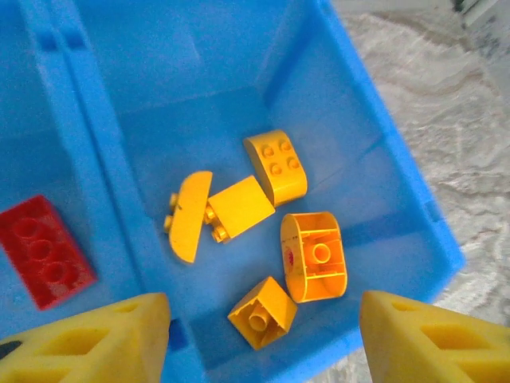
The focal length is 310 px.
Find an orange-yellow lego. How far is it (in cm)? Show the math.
Pixel: (312, 249)
Opposite edges: (307, 213), (319, 299)
Span in pixels = √((319 − 307)² + (299 − 213)²) = 87 px
Physical span ≈ 6.2 cm
Distance = focal length × physical span / span in pixels = 310 × 6.2 / 87 = 22.1 cm
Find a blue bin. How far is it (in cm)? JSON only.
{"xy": [179, 79], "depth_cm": 23.7}
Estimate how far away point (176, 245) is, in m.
0.201
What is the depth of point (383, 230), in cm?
19.9
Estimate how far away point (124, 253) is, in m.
0.119
